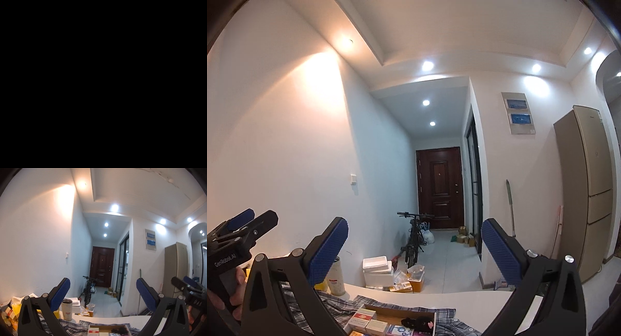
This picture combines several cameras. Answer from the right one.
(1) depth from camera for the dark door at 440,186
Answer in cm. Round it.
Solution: Looks like 417 cm.
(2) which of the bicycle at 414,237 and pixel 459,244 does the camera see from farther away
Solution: Pixel 459,244, I'd say.
